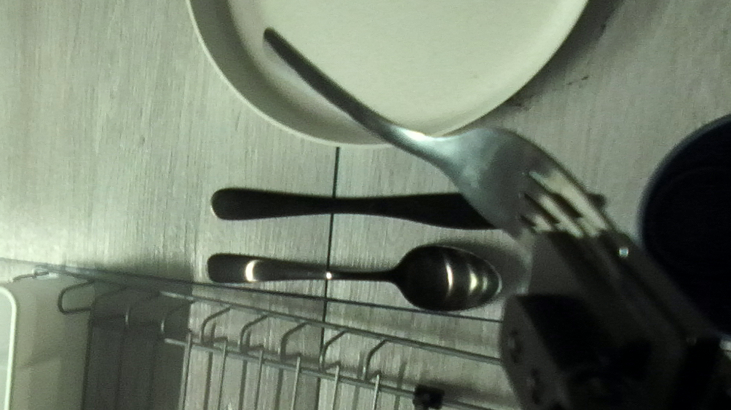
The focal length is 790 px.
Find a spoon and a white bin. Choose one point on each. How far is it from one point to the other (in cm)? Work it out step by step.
Spoon: at (442, 276), depth ≈ 45.2 cm
White bin: at (20, 342), depth ≈ 48.6 cm
Offset in the image plane ≈ 25.6 cm
Depth offset = 48.6 - 45.2 = 3.4 cm
Total distance = √(offset in the image plane² + depth offset²) = √(25.6² + 3.4²) = 25.8 cm
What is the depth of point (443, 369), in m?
0.486
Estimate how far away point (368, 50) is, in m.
0.480
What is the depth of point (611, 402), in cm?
11.4
